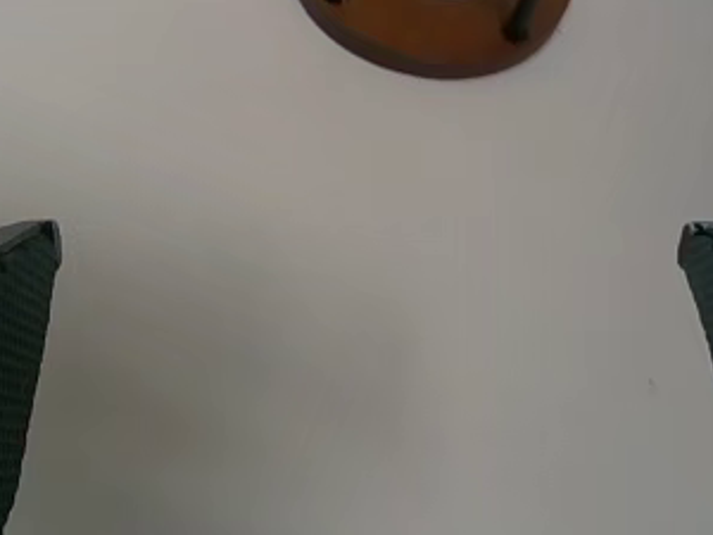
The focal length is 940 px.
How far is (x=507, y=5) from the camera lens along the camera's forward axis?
311mm

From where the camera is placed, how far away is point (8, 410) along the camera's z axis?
3.39 inches

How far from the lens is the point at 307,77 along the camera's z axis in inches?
11.79

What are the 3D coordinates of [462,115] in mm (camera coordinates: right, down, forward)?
(34, -49, 302)

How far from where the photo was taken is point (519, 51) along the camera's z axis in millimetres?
306

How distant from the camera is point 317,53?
0.995ft

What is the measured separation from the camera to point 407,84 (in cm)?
30.3

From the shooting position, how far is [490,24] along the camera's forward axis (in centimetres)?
30.4

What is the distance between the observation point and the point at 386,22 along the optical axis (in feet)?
0.96

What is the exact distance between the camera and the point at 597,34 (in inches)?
12.70
